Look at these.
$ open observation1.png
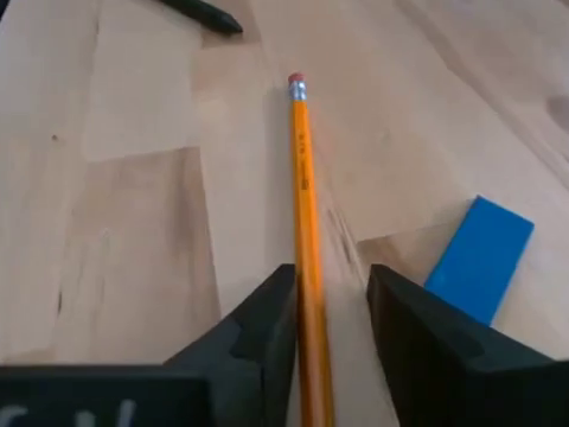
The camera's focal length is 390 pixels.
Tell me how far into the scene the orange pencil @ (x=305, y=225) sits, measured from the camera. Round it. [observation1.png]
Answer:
Roughly 10 cm
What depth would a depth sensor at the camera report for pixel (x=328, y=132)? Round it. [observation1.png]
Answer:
Roughly 13 cm
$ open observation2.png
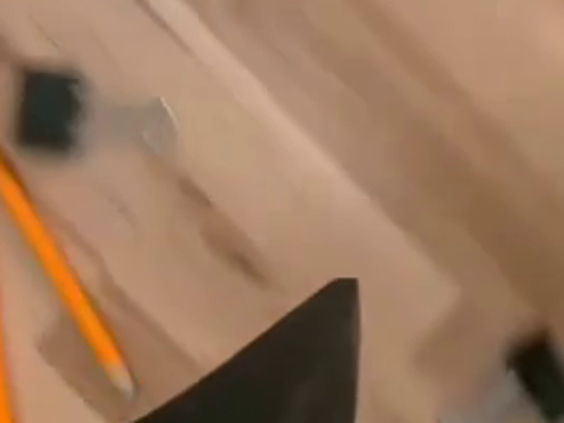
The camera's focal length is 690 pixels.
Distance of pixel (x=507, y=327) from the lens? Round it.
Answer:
Roughly 25 cm
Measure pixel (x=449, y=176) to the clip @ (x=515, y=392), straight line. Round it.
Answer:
Roughly 9 cm
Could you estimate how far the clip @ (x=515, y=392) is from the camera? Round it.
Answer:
Roughly 25 cm
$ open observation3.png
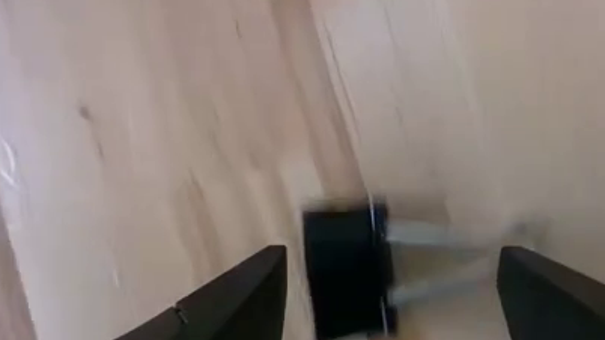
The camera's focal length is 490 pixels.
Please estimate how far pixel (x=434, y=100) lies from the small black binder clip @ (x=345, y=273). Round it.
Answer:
Roughly 5 cm
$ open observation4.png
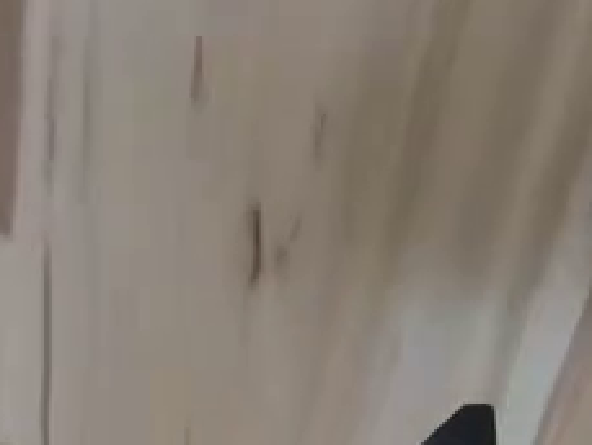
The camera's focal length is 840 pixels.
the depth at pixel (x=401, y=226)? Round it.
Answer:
Roughly 13 cm
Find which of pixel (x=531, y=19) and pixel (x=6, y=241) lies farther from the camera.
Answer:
Pixel (x=6, y=241)
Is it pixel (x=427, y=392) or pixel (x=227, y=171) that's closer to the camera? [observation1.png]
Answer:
Pixel (x=427, y=392)
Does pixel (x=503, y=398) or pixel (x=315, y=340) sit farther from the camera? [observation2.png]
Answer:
Pixel (x=503, y=398)
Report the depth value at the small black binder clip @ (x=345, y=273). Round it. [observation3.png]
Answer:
Roughly 12 cm
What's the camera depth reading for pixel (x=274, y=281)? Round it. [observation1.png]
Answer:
Roughly 9 cm
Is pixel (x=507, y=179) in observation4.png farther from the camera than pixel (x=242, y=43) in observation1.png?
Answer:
No
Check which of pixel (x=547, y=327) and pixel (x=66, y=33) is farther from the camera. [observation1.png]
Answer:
Pixel (x=66, y=33)
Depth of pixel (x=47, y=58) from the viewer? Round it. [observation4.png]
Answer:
Roughly 14 cm
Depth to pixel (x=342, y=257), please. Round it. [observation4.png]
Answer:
Roughly 14 cm
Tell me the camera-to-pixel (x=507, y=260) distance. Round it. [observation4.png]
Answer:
Roughly 13 cm
